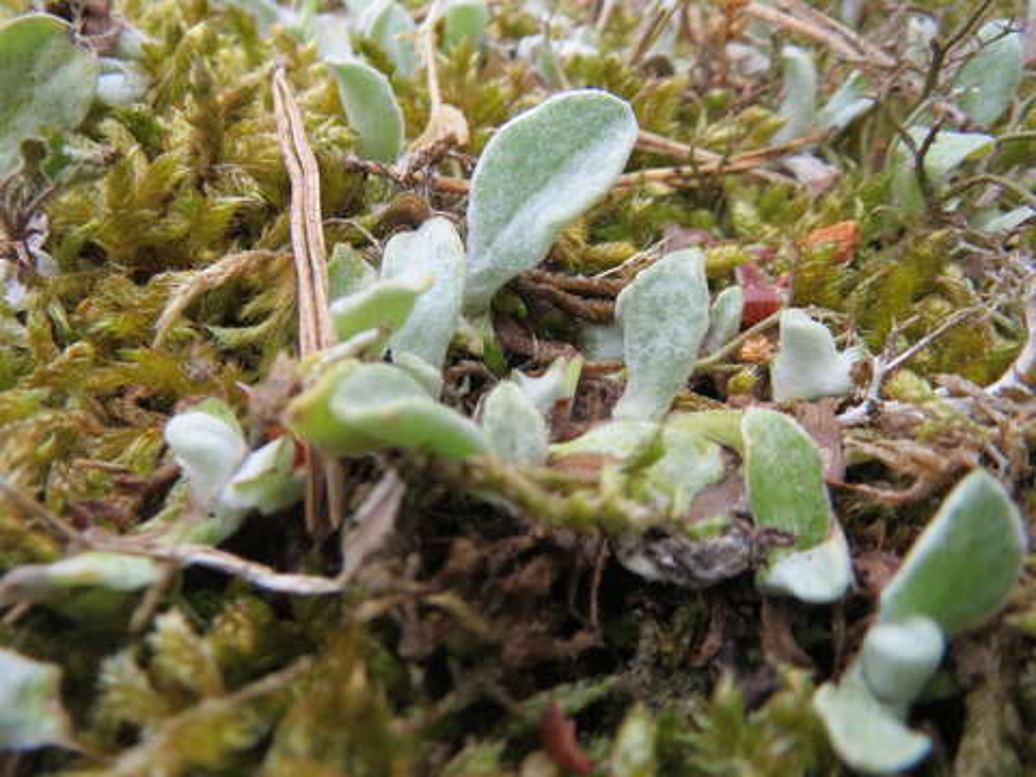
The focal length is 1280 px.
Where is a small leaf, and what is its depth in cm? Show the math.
Pixel: (540, 184)
Opposite edges: (465, 303), (609, 96)
Size in the image = sqrt((609 - 465)^2 + (303 - 96)^2) = 252 px
True size ≈ 1.5 cm
Distance = focal length * true size / size in the image = 1280 * 1.5 / 252 = 7.6 cm
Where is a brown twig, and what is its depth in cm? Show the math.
Pixel: (309, 279)
Opposite edges: (279, 67), (322, 534)
Size in the image = sqrt((322 - 279)^2 + (534 - 67)^2) = 469 px
True size ≈ 2.9 cm
Distance = focal length * true size / size in the image = 1280 * 2.9 / 469 = 7.9 cm
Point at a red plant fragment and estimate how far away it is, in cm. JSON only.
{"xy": [758, 294], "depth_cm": 8.3}
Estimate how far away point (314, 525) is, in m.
0.067
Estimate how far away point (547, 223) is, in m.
0.075
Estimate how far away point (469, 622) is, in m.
0.062
